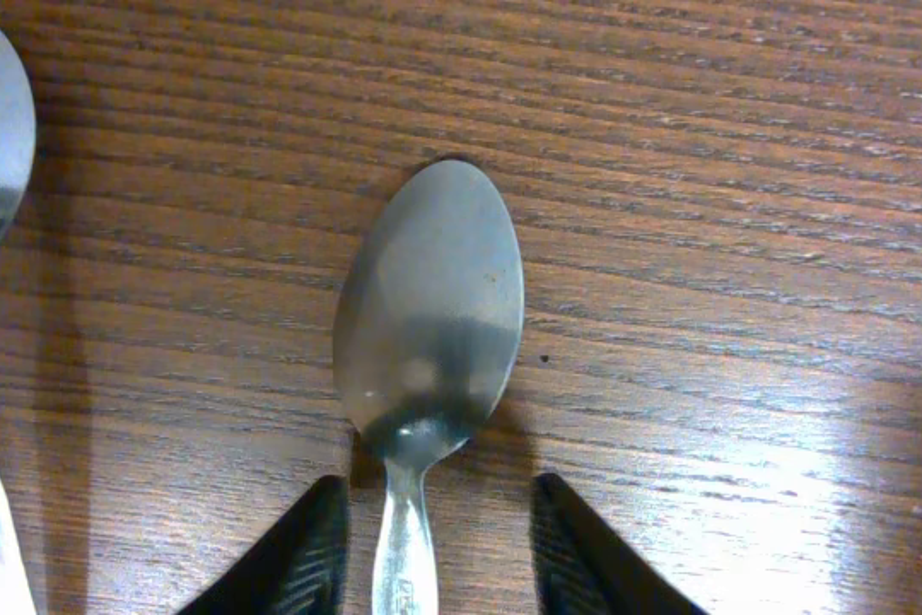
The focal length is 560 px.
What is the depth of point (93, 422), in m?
0.101
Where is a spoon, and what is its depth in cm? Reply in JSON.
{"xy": [429, 315], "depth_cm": 8.9}
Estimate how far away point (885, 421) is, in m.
0.093
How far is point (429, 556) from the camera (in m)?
0.099
